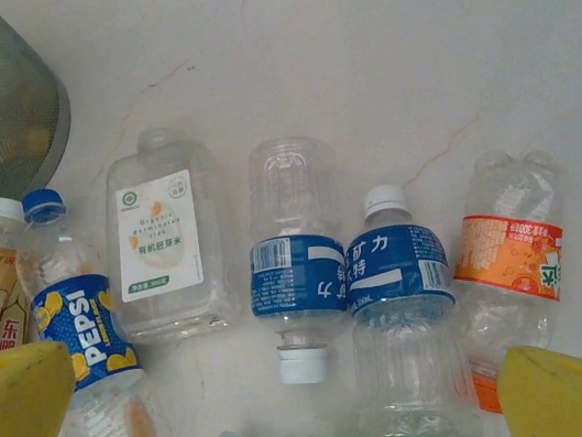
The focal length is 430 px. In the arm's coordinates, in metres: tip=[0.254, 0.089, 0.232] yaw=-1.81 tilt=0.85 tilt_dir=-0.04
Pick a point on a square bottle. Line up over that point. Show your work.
Square bottle: pixel (161, 239)
Going straight down, the gripper lands at: (354, 373)
Gap right in the image ≈ -0.127 m
Gap up in the image ≈ 0.086 m
Image right, in the arm's axes = (cos(yaw), sin(yaw)) = (cos(-1.81), sin(-1.81)) = (-0.237, -0.972)
Image up, in the arm's axes = (-sin(yaw), cos(yaw)) = (0.972, -0.237)
Move = gap right · image right + gap up · image up = -0.127 · (-0.237, -0.972) + 0.086 · (0.972, -0.237) = (0.114, 0.103) m
Goal = tip + move = (0.254, 0.089) + (0.114, 0.103) = (0.368, 0.192) m
Length of the move = √(0.114² + 0.103²) = 0.154 m
Lined up to begin with (within 0.02 m)? 0.154 ≥ 0.02, so no
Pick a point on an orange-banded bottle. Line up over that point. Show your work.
Orange-banded bottle: pixel (509, 255)
Going straight down, the gripper lands at: (354, 373)
Gap right in the image ≈ 0.096 m
Gap up in the image ≈ 0.063 m
Image right, in the arm's axes = (cos(yaw), sin(yaw)) = (cos(-1.81), sin(-1.81)) = (-0.237, -0.972)
Image up, in the arm's axes = (-sin(yaw), cos(yaw)) = (0.972, -0.237)
Move = gap right · image right + gap up · image up = 0.096 · (-0.237, -0.972) + 0.063 · (0.972, -0.237) = (0.038, -0.108) m
Goal = tip + move = (0.254, 0.089) + (0.038, -0.108) = (0.292, -0.019) m
Length of the move = √(0.038² + (-0.108)²) = 0.114 m
Lined up to begin with (within 0.02 m)? 0.114 ≥ 0.02, so no
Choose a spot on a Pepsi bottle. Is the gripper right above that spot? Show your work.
Pepsi bottle: pixel (78, 321)
Going straight down, the gripper lands at: (354, 373)
Gap right in the image ≈ -0.179 m
Gap up in the image ≈ 0.030 m
Image right, in the arm's axes = (cos(yaw), sin(yaw)) = (cos(-1.81), sin(-1.81)) = (-0.237, -0.972)
Image up, in the arm's axes = (-sin(yaw), cos(yaw)) = (0.972, -0.237)
Move = gap right · image right + gap up · image up = -0.179 · (-0.237, -0.972) + 0.030 · (0.972, -0.237) = (0.072, 0.167) m
Goal = tip + move = (0.254, 0.089) + (0.072, 0.167) = (0.326, 0.256) m
Length of the move = √(0.072² + 0.167²) = 0.182 m
Lined up (within 0.02 m)? 0.182 ≥ 0.02, so no
